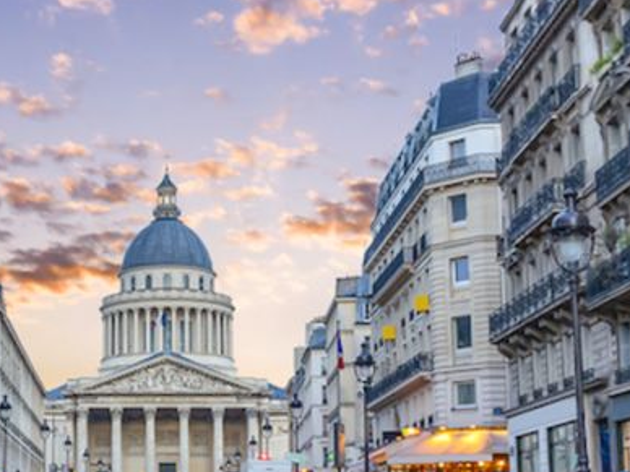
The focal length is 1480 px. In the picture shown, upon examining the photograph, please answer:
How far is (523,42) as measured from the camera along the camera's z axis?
151ft

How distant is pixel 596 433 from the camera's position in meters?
40.6

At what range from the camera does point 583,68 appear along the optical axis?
4039cm

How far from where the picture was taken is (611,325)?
39.3 meters

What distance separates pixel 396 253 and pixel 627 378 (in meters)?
35.0

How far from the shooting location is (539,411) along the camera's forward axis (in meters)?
45.3

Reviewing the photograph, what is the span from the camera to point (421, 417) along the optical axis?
2624 inches

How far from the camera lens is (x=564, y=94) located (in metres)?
42.0

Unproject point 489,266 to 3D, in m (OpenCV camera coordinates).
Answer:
(7.08, 1.27, 61.46)

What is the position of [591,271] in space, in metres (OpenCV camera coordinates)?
(7.17, 0.94, 39.51)

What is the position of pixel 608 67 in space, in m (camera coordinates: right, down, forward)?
(7.22, -4.19, 37.67)

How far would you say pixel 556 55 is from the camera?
4355cm

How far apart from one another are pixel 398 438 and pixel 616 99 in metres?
37.5

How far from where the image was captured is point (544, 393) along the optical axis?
44648 mm
